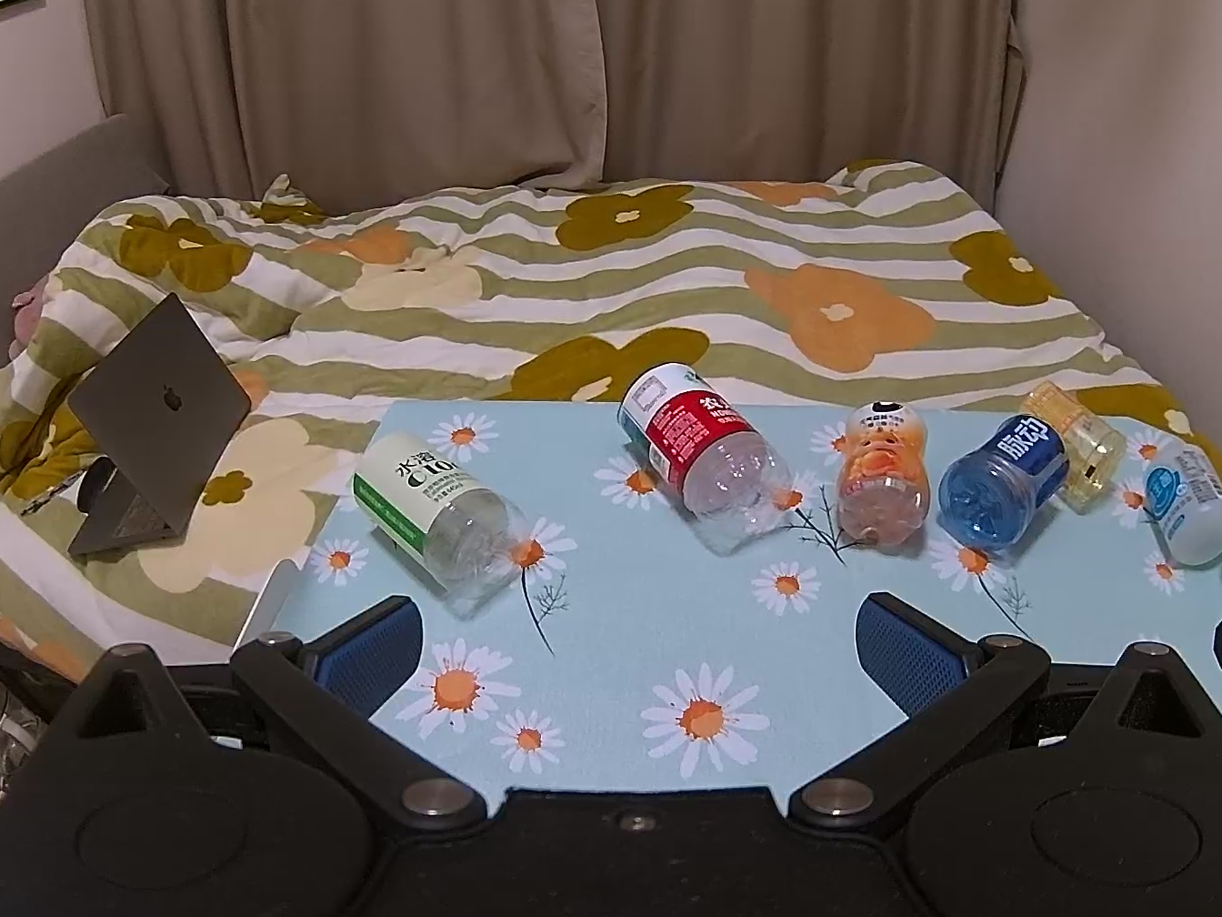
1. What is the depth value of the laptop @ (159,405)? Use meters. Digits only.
0.675
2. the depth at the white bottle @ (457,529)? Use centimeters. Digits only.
36.8
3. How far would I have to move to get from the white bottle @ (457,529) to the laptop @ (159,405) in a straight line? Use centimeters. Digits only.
57.7
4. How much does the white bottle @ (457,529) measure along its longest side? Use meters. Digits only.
0.120
